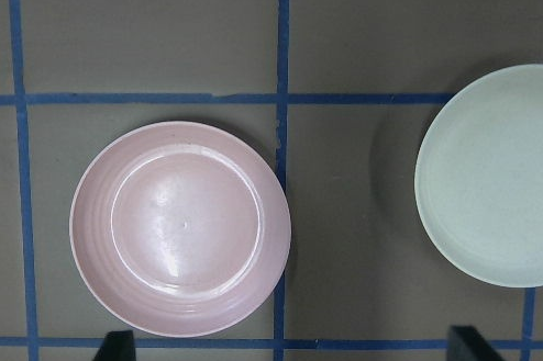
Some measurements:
[request] Estimate how far the pink plate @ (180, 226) sits to the left or right of the gripper tips. (Unit: cm)
[reply] Left by 8.0 cm.
[request] Measured only along the gripper's pointing direction, how far away from the fingertips is the pink plate in cm?
[reply] 32.8 cm.
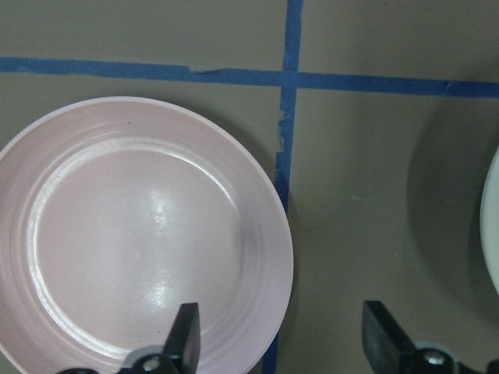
[request] Estimate how far the pink plate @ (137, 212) sits to the left or right of the gripper tips. (Unit: cm)
[reply] Left by 9.0 cm.
[request] Measured only along the gripper's pointing direction, how far away from the fingertips is the pink plate in cm?
[reply] 8.6 cm.
